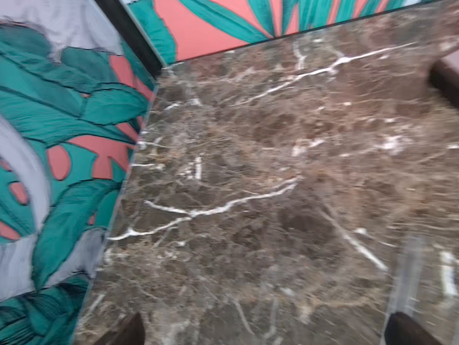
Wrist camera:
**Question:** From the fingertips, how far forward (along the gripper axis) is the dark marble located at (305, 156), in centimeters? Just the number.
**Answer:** 25.1

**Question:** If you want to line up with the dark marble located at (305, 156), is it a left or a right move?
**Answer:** right

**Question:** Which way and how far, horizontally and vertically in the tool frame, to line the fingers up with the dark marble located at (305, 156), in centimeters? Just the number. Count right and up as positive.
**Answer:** 5.9, -3.1

